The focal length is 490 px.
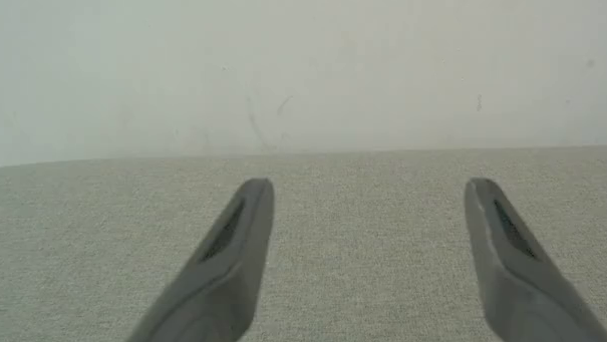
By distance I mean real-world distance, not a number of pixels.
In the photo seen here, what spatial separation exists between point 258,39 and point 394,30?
0.484 ft

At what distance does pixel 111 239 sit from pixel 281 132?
0.278 metres

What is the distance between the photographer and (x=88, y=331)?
28.2 cm

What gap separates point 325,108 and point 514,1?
0.241m

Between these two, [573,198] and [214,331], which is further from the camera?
[573,198]

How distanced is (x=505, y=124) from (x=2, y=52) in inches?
22.36

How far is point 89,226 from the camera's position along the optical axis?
0.374 metres

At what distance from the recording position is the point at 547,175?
37.5cm

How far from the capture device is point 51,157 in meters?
0.644

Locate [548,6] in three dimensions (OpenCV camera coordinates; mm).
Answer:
(260, -175, 484)

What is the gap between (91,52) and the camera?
56.5cm

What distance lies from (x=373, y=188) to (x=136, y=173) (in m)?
0.205

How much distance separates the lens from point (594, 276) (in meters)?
0.267

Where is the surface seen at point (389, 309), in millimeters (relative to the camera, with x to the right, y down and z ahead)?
(46, 73, 265)

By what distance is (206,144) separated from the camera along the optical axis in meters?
0.617

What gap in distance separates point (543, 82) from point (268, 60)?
0.315m

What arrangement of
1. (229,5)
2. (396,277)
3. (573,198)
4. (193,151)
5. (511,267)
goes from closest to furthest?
(511,267)
(396,277)
(573,198)
(229,5)
(193,151)

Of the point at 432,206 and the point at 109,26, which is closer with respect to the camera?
the point at 432,206

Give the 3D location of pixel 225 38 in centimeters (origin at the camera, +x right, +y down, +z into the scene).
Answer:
(-8.4, -14.2, 54.2)

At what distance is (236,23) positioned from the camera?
0.532 meters

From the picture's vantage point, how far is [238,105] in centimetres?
58.5

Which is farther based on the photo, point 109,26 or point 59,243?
point 109,26

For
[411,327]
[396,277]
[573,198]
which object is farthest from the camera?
[573,198]
